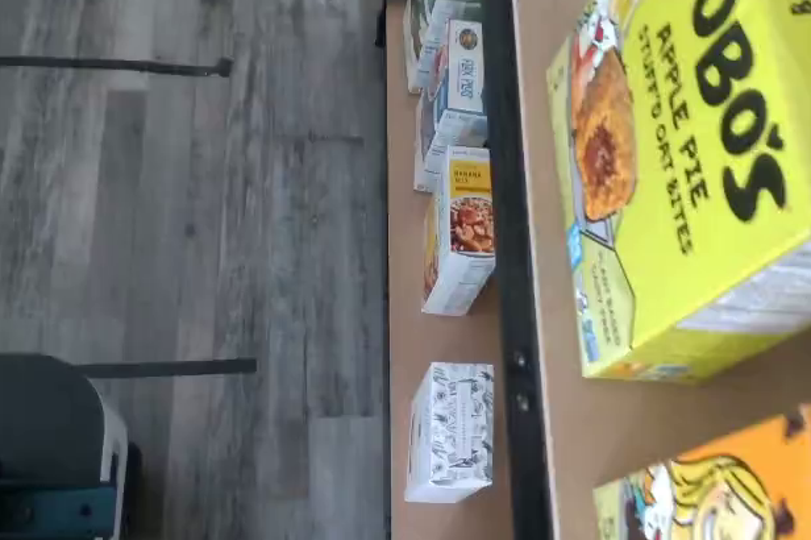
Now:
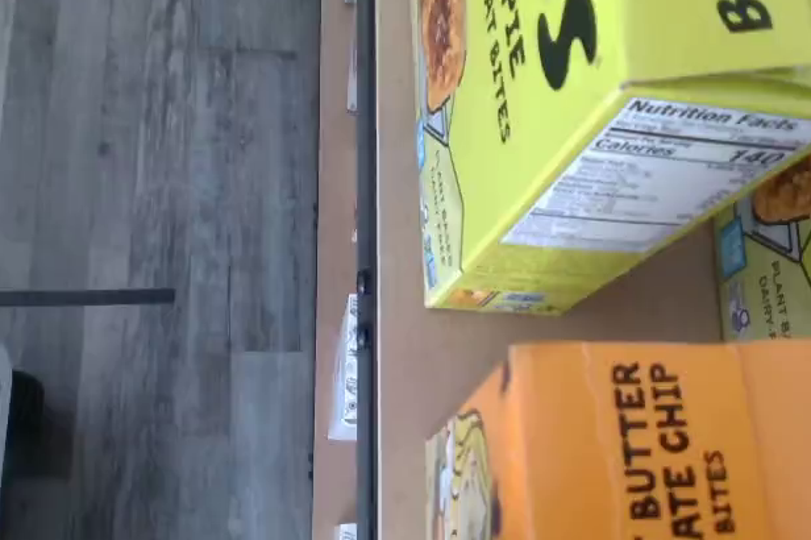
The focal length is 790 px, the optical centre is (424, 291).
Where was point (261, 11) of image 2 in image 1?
[330, 102]
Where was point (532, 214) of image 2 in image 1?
[709, 306]
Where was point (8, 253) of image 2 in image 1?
[103, 328]
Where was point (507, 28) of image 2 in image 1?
[687, 170]
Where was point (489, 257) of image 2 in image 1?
[659, 338]
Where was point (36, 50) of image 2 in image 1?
[126, 141]
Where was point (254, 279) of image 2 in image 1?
[328, 349]
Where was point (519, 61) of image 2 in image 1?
[701, 196]
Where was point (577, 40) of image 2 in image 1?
[765, 190]
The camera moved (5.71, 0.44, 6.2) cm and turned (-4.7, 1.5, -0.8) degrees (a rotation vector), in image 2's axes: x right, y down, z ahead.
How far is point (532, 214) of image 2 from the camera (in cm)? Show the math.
Same point in image 1: (709, 306)
Lens distortion: small
With the camera's turn undone = (709, 306) rotated by (4.7, -1.5, 0.8) degrees = (686, 245)
Disparity in x = 686 - 532 = 154 px
Pixels from centre = 686 - 424 = 262 px
Depth = (focal length × move right - pixels from centre × move ahead) / disparity = (790 × 5.71 - 262 × 6.2) / 154 = (4510.9 - 1624.4) / 154 = 2886.5 / 154 = 18.7 cm
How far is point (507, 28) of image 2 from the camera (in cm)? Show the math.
Same point in image 1: (687, 170)
Lens distortion: small
With the camera's turn undone = (687, 170) rotated by (4.7, -1.5, 0.8) degrees = (670, 108)
Disparity in x = 670 - 507 = 163 px
Pixels from centre = 670 - 424 = 246 px
Depth = (focal length × move right - pixels from centre × move ahead) / disparity = (790 × 5.71 - 246 × 6.2) / 163 = (4510.9 - 1525.2) / 163 = 2985.7 / 163 = 18.3 cm
